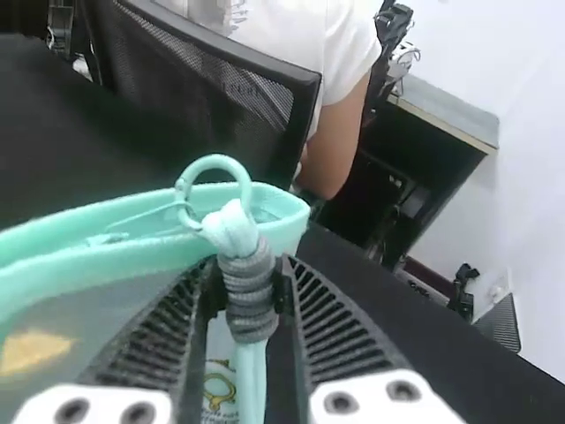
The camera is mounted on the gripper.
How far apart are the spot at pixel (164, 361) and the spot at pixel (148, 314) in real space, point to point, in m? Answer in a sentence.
Measured in 3D, the distance from the spot at pixel (164, 361) to the spot at pixel (148, 314) is 0.016 m.
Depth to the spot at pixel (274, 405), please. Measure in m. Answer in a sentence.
The spot at pixel (274, 405) lies at roughly 0.322 m from the camera.
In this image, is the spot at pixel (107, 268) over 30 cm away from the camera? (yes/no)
No
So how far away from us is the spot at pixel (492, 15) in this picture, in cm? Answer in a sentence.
In camera coordinates, the spot at pixel (492, 15) has a depth of 148.9 cm.
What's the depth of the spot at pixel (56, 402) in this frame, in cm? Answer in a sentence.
From the lens, the spot at pixel (56, 402) is about 6.9 cm away.
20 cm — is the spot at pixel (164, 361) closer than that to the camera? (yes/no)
Yes
